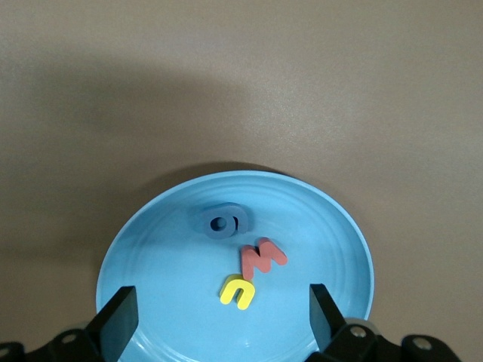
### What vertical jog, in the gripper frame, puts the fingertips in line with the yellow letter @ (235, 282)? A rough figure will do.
2 cm down

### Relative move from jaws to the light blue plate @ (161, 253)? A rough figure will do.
5 cm left; 0 cm up; 5 cm forward

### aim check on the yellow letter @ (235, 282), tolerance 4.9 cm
Yes

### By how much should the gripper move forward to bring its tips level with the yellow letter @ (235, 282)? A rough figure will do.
5 cm

